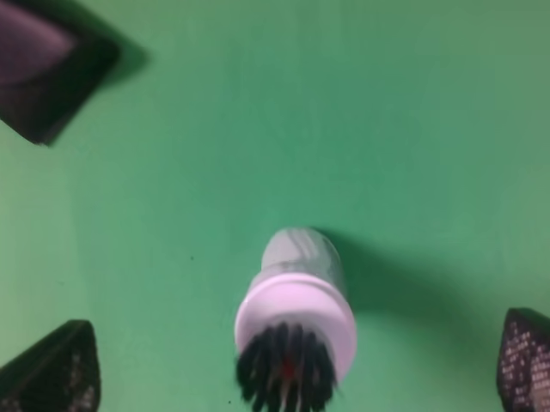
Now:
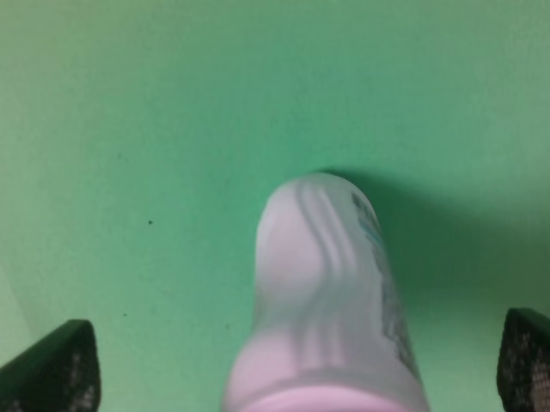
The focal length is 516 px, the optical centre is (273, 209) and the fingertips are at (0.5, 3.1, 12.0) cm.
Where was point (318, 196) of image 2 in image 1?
[301, 233]
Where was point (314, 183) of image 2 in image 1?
[302, 229]
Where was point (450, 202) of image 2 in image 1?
[388, 253]
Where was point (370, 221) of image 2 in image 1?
[335, 253]
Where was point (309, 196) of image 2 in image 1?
[298, 232]
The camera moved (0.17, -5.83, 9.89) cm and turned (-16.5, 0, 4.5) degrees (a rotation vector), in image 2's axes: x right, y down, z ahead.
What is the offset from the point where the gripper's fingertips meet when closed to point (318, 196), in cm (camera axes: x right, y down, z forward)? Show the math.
In image 1: (301, 233)
Lens distortion: small
Corrected for the turn = (301, 233) rotated by (16.5, 0, -4.5) degrees = (298, 80)
Parallax in y = 80 - 196 = -116 px
Pixels from centre = 80 - 209 = -129 px
Depth = (focal length × move down - pixels from centre × move ahead) / parallax = (516 × (-5.83) - (-129) × 9.89) / (-116) = (-3008.28 - (-1275.81)) / (-116) = -1732.47 / (-116) = 14.9 cm
Right of the camera = (x - centre x) × depth / focal length = (318 - 273) × 14.9 / 516 = 1.3 cm
Down from the camera = (y - centre y) × depth / focal length = (196 - 209) × 14.9 / 516 = -0.4 cm
Offset = (right, down, depth) - fingertips = (1.3, -0.4, 14.9) - (0.5, 3.1, 12.0) = (0.8, -3.5, 2.9) cm
Would closing now pinch that exact spot? no
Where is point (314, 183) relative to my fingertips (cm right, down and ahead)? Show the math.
In image 1: (302, 229)
Lens distortion: small
Corrected for the turn = (302, 229) rotated by (16.5, 0, -4.5) degrees = (298, 75)
Parallax in y = 75 - 183 = -108 px
Pixels from centre = 75 - 209 = -134 px
Depth = (focal length × move down - pixels from centre × move ahead) / parallax = (516 × (-5.83) - (-134) × 9.89) / (-108) = (-3008.28 - (-1325.26)) / (-108) = -1683.02 / (-108) = 15.6 cm
Right of the camera = (x - centre x) × depth / focal length = (314 - 273) × 15.6 / 516 = 1.2 cm
Down from the camera = (y - centre y) × depth / focal length = (183 - 209) × 15.6 / 516 = -0.8 cm
Offset = (right, down, depth) - fingertips = (1.2, -0.8, 15.6) - (0.5, 3.1, 12.0) = (0.7, -3.9, 3.6) cm
Would closing now pinch that exact spot? no
